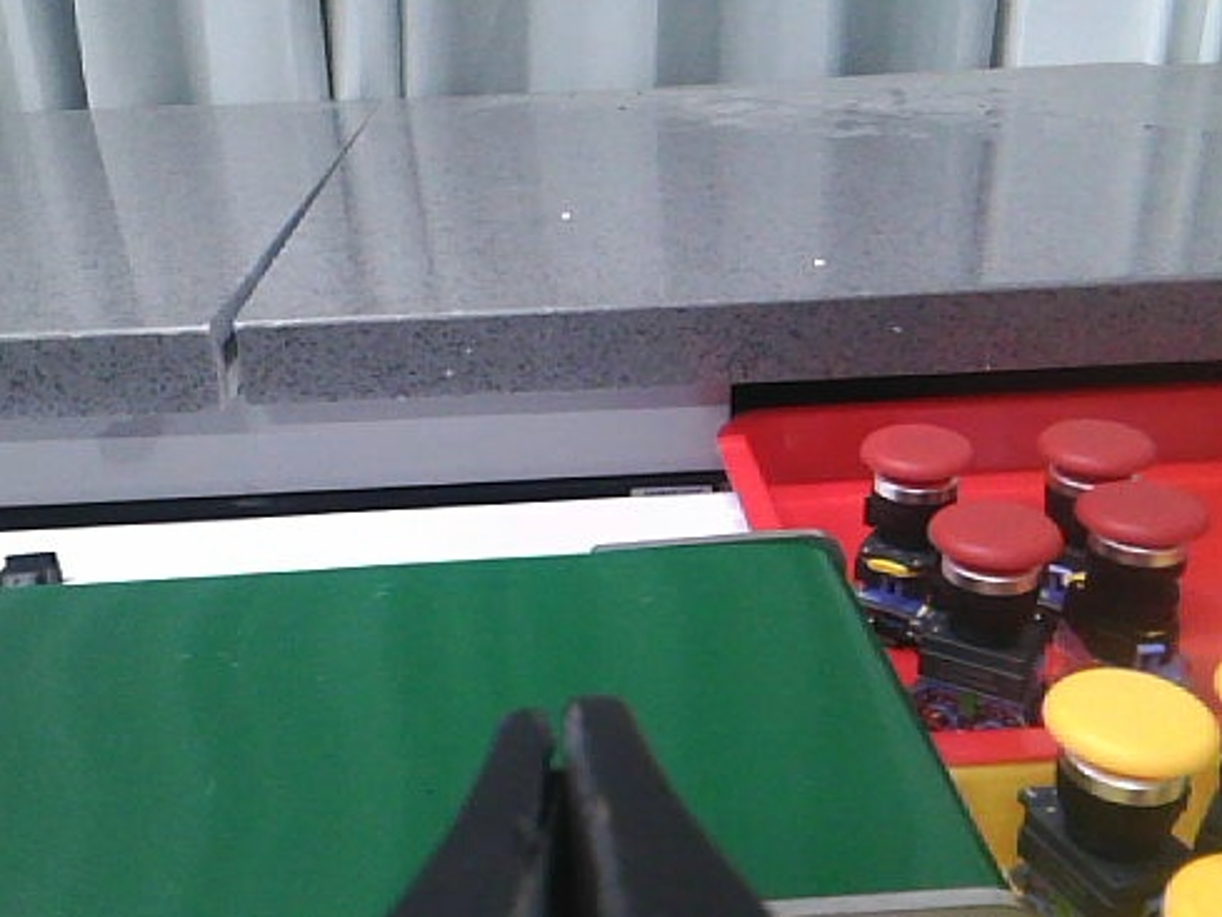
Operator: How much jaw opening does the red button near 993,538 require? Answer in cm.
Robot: 3.7 cm
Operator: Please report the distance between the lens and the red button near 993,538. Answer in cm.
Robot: 36.0 cm
